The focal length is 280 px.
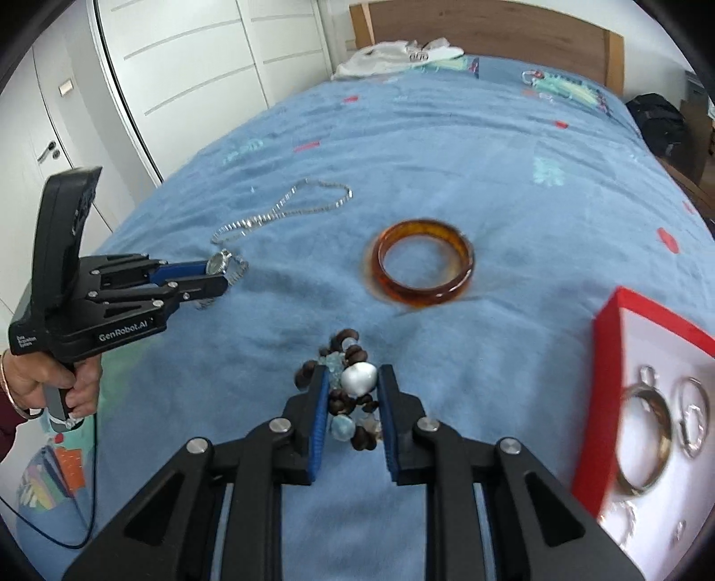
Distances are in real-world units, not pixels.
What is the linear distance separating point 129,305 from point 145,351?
105 millimetres

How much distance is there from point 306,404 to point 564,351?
0.15 meters

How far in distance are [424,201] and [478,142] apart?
0.637 ft

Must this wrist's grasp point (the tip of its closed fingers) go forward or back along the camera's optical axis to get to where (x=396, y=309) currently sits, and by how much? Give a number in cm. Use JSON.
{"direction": "forward", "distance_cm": 4.6}

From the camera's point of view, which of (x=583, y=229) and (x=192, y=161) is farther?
(x=192, y=161)

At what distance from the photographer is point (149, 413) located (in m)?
0.16

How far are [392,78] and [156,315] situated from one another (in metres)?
1.07

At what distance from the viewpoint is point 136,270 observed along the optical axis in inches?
6.68

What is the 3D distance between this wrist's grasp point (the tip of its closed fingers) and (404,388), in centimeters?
3.1

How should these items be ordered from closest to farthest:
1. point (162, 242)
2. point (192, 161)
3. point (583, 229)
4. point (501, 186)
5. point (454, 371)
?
point (454, 371) → point (583, 229) → point (501, 186) → point (162, 242) → point (192, 161)

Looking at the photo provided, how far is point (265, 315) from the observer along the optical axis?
0.20m

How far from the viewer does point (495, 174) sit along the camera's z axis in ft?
0.84

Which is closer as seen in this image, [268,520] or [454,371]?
[268,520]

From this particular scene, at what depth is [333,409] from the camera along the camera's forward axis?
4.52 inches

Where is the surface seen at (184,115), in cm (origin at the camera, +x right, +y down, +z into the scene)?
(-70.6, -77.7, 79.1)

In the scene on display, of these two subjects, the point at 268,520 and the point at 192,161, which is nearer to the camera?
the point at 268,520

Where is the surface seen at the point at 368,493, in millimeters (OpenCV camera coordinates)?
(7, 96, 113)

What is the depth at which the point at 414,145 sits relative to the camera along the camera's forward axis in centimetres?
32.4

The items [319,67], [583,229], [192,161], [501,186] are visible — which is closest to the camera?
[583,229]

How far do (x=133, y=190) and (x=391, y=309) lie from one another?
1404mm

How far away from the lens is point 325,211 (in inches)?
10.05

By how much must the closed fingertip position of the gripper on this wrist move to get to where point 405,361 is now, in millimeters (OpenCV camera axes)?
(28, -2, 22)

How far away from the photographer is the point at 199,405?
163mm

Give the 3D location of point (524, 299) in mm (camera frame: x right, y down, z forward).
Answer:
(114, -1, 157)

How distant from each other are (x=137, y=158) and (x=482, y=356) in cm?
123.8

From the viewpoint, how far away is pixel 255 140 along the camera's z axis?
49.8 centimetres

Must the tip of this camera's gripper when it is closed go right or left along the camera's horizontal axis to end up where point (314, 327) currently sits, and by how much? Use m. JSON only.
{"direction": "left", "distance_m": 0.026}
